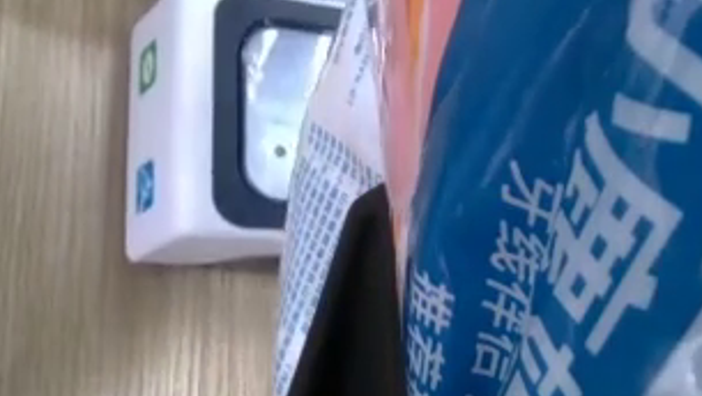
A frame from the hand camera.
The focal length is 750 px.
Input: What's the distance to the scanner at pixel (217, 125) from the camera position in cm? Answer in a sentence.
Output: The scanner at pixel (217, 125) sits about 26.9cm away.
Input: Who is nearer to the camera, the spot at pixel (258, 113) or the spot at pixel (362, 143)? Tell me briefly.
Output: The spot at pixel (362, 143), by the look of it.
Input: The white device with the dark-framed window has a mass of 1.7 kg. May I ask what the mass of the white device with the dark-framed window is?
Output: 1.7 kg
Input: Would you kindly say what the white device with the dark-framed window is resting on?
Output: It is resting on a light surface with a wood-grain look.
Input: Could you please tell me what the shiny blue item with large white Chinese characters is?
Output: It is a plastic package with printed Chinese text.
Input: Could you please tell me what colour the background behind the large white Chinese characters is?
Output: The background behind the large white characters is blue.
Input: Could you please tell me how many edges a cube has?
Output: Twelve edges
